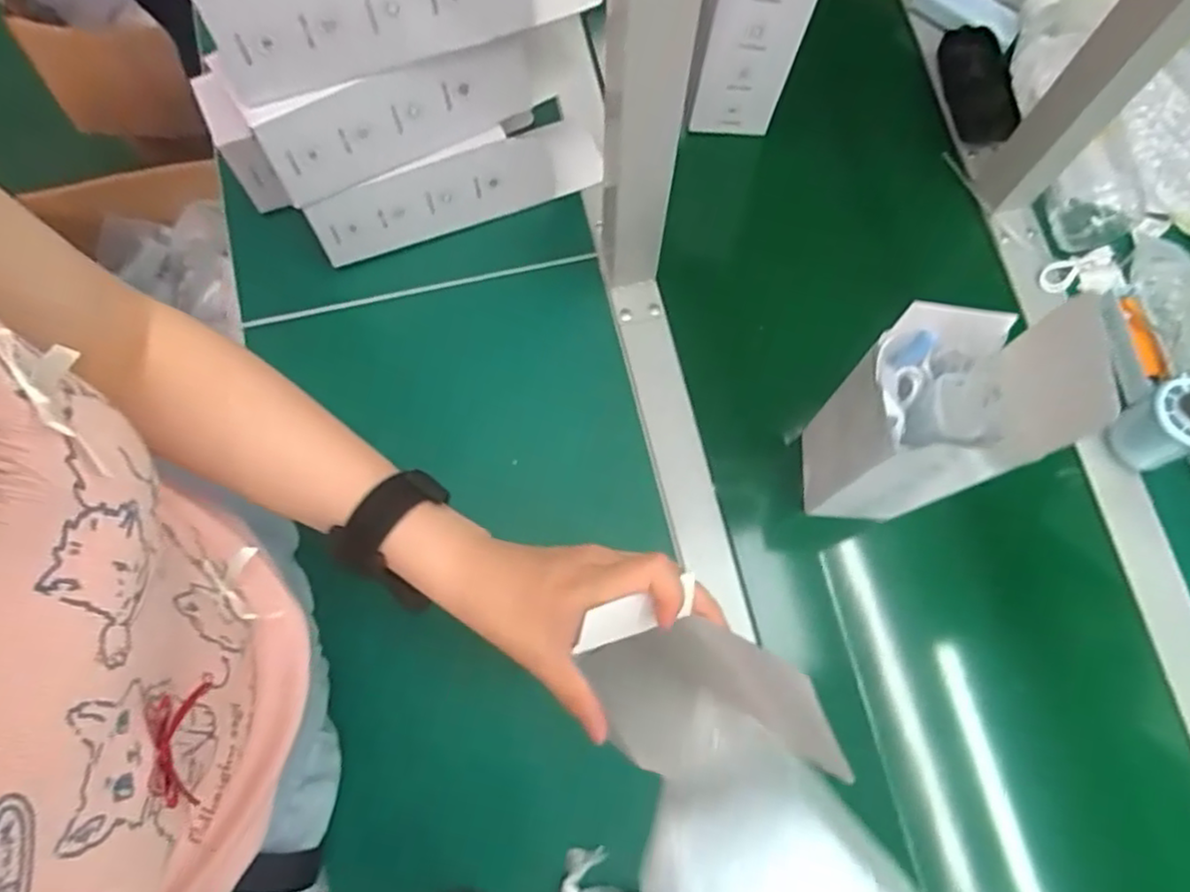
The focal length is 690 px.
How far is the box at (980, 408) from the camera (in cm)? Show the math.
Opposite edges: (801, 452), (1108, 329)
Actual span ~ 21.0 cm
Apparent span = sqrt((1108 - 801)**2 + (452 - 329)**2) = 331 px
Distance from the camera = focal length * actual span / apparent span = 690 * 21.0 / 331 = 43.8 cm
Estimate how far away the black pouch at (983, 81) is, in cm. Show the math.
Opposite edges: (964, 27), (991, 147)
Actual span ~ 11.1 cm
Apparent span = sqrt((991 - 964)**2 + (147 - 27)**2) = 123 px
Distance from the camera = focal length * actual span / apparent span = 690 * 11.1 / 123 = 62.3 cm
